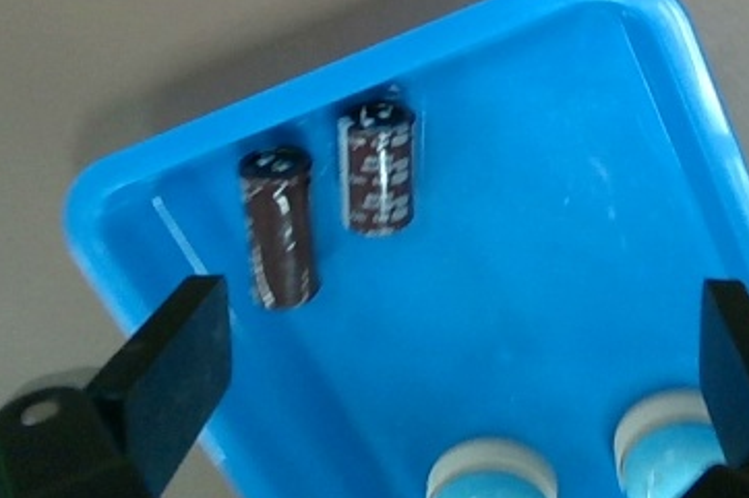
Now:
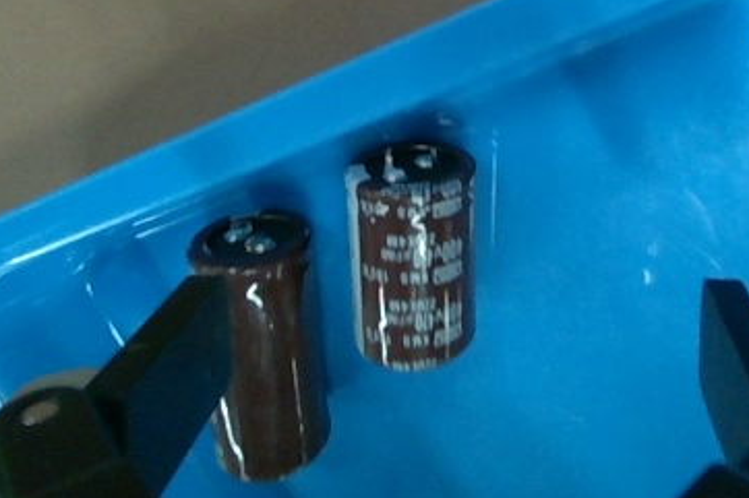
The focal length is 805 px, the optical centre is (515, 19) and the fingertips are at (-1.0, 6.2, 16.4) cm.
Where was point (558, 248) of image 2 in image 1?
[464, 165]
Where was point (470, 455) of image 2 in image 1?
[412, 291]
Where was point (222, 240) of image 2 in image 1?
[256, 164]
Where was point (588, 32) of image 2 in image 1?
[479, 43]
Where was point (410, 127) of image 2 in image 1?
[374, 94]
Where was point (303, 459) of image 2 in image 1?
[307, 297]
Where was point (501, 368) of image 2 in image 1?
[430, 237]
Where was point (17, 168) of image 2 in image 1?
[105, 126]
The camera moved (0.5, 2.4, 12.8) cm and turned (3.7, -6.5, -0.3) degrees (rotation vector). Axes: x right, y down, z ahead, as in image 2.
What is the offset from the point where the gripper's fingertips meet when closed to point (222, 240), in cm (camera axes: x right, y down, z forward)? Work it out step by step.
Match in image 1: (256, 164)
Lens distortion: small
Without the rotation = (256, 164) rotated by (-3.7, 6.5, 0.3) degrees = (350, 212)
Parallax in x = 350 − 222 = 128 px
Pixels from centre = 350 − 515 = -165 px
Depth = (focal length × move right − pixels from centre × move ahead) / parallax = (805 × 0.5 − (-165) × 12.8) / 128 = (402.5 − (-2112)) / 128 = 2514.5 / 128 = 19.6 cm
Right of the camera = (x − centre x) × depth / focal length = (222 − 515) × 19.6 / 805 = -7.1 cm
Down from the camera = (y − centre y) × depth / focal length = (240 − 19) × 19.6 / 805 = 5.4 cm
From the fingertips = (right, down, depth) − fingertips = (-7.1, 5.4, 19.6) − (-1.0, 6.2, 16.4) = (-6.1, -0.8, 3.2) cm
Between the fingers? no
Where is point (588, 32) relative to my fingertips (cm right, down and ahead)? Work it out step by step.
Match in image 1: (479, 43)
Lens distortion: small
Without the rotation = (479, 43) rotated by (-3.7, 6.5, 0.3) degrees = (570, 95)
Parallax in y = 95 − 32 = 63 px
Pixels from centre = 95 − 19 = 76 px
Depth = (focal length × move down − pixels from centre × move ahead) / parallax = (805 × 2.4 − 76 × 12.8) / 63 = (1932 − 972.8) / 63 = 959.2 / 63 = 15.2 cm
Right of the camera = (x − centre x) × depth / focal length = (588 − 515) × 15.2 / 805 = 1.4 cm
Down from the camera = (y − centre y) × depth / focal length = (32 − 19) × 15.2 / 805 = 0.2 cm
From the fingertips = (right, down, depth) − fingertips = (1.4, 0.2, 15.2) − (-1.0, 6.2, 16.4) = (2.4, -6.0, -1.2) cm
Between the fingers? no
